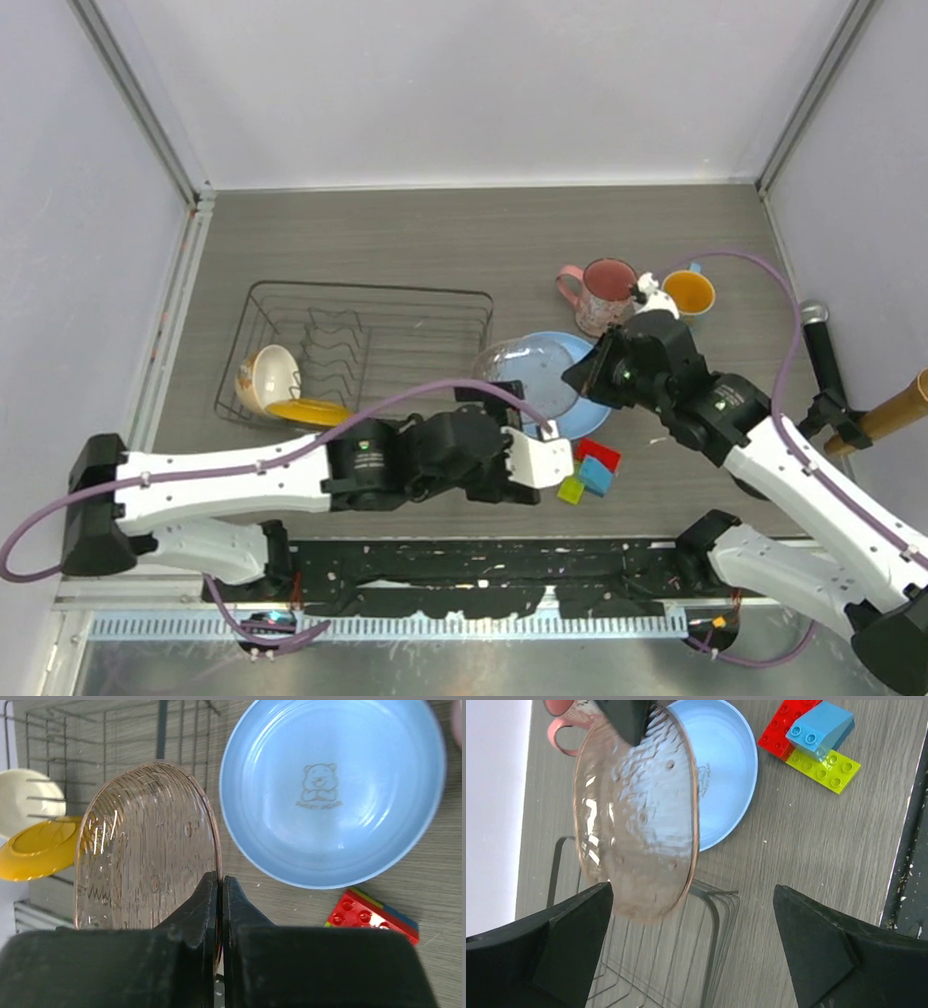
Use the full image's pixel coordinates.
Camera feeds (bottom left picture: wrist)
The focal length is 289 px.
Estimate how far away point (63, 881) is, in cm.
57.2
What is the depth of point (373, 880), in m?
0.267
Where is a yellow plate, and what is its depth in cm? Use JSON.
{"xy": [36, 848], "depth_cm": 39.0}
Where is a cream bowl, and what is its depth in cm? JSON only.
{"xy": [15, 802], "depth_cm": 46.3}
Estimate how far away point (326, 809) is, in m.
0.280
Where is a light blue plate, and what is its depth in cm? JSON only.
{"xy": [332, 788], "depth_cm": 27.6}
